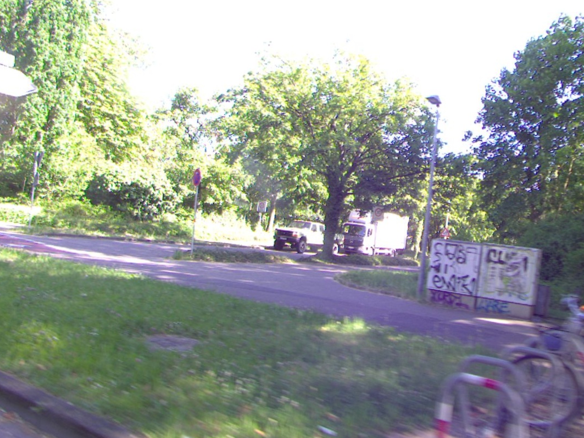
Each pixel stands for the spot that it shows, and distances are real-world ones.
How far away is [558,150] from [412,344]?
15.5m

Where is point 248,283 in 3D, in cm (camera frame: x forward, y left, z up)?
(1313, 100, -148)

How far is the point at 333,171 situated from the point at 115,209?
1507 centimetres

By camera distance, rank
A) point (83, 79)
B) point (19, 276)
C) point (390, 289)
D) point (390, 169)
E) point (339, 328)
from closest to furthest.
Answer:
point (339, 328) < point (19, 276) < point (390, 289) < point (390, 169) < point (83, 79)

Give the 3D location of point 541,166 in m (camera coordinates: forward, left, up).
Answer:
(19.02, -9.25, 1.89)

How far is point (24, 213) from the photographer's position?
1129 inches

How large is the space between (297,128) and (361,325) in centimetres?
1810

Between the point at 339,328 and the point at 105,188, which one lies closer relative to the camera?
the point at 339,328

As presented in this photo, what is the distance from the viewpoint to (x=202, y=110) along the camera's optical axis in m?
36.8

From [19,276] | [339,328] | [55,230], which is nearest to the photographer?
[339,328]

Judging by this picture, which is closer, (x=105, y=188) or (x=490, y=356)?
(x=490, y=356)

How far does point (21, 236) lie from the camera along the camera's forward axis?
22.2 meters

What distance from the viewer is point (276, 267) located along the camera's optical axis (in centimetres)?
1973

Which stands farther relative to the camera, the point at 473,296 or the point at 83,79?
the point at 83,79

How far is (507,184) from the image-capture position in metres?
22.3

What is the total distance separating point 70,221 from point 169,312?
24544 millimetres

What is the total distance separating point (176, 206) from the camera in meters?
37.6

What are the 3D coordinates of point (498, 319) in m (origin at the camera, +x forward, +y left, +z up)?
(10.23, -4.10, -1.91)

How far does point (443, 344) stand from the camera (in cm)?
681

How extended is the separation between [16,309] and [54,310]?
0.37 meters

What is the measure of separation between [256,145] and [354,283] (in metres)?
11.3

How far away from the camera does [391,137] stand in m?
27.2

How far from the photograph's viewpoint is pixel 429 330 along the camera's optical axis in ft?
27.4
